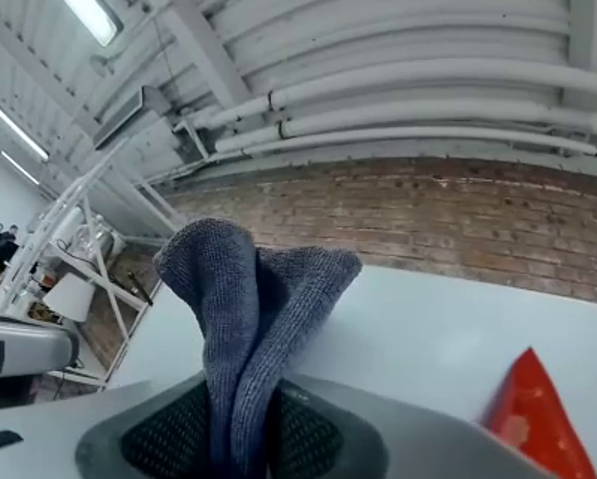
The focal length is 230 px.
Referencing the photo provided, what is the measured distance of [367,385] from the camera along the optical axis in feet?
0.322

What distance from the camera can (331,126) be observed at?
3.437 feet

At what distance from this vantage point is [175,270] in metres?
0.088

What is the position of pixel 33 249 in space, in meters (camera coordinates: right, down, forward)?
(-0.879, 0.011, 0.438)

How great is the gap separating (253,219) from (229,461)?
3.773 ft

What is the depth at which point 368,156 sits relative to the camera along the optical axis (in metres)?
1.198

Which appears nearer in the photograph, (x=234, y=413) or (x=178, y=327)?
(x=234, y=413)

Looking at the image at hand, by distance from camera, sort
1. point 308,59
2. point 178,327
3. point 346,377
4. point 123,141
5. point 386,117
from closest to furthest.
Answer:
1. point 346,377
2. point 178,327
3. point 123,141
4. point 386,117
5. point 308,59

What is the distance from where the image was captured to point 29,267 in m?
0.421

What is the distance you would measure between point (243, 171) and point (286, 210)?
2.006ft

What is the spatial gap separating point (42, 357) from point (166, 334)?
3.62 inches

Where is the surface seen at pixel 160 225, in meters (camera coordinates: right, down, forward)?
(-0.725, -0.088, 1.061)

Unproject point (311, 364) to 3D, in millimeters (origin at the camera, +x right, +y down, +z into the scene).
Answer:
(9, 65, 111)

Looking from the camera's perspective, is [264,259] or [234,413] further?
[264,259]

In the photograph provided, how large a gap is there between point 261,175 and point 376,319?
1408mm

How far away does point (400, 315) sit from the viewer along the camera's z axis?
0.114 m

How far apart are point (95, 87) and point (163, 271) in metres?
2.726

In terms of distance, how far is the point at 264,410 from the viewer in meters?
0.074

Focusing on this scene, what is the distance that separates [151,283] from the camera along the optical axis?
111.6 cm

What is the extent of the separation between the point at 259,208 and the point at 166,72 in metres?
1.313

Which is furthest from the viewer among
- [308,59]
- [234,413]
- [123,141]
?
[308,59]

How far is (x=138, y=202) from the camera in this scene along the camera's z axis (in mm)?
914

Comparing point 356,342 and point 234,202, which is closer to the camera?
point 356,342
